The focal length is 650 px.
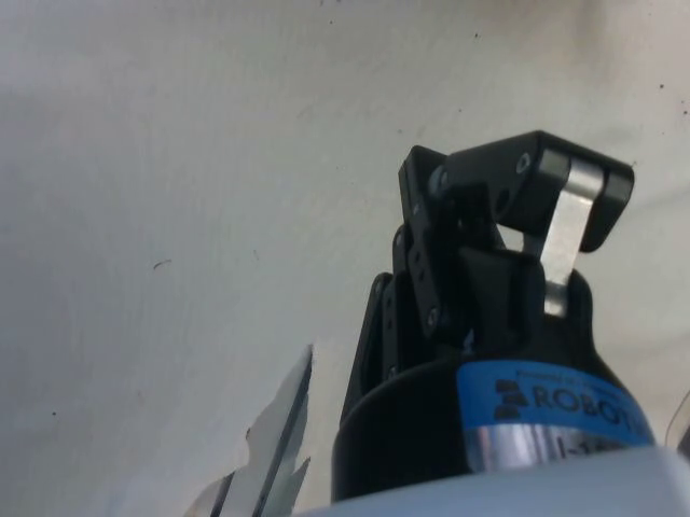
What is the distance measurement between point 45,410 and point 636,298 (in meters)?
0.56

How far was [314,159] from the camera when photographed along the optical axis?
55.1 centimetres

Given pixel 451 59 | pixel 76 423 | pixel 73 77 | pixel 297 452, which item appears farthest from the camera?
pixel 297 452

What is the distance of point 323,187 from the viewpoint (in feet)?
1.83

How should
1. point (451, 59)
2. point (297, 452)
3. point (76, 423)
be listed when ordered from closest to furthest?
point (451, 59), point (76, 423), point (297, 452)

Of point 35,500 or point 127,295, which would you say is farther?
point 35,500

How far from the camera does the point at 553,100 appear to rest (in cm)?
56.4

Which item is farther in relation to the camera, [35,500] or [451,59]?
[35,500]

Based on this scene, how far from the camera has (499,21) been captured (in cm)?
53.7

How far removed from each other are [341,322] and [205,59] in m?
0.25

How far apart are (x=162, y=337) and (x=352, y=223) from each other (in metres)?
0.20

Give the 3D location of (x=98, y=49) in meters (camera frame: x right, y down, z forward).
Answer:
(-0.189, -0.168, 0.502)

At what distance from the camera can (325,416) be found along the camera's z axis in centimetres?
62.9

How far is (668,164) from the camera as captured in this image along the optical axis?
0.60 m

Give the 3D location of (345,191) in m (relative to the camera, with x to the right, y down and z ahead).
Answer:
(-0.001, -0.068, 0.563)

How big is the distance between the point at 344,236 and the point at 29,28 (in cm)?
29.0

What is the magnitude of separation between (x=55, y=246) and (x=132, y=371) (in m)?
0.13

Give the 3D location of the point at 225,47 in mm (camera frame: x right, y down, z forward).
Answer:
(-94, -173, 514)

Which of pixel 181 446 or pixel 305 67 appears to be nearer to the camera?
pixel 305 67

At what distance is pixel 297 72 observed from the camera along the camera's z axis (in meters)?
0.53

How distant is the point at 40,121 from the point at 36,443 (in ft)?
0.94

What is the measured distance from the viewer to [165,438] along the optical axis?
2.010 feet

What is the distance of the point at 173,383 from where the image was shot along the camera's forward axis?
59.7 centimetres
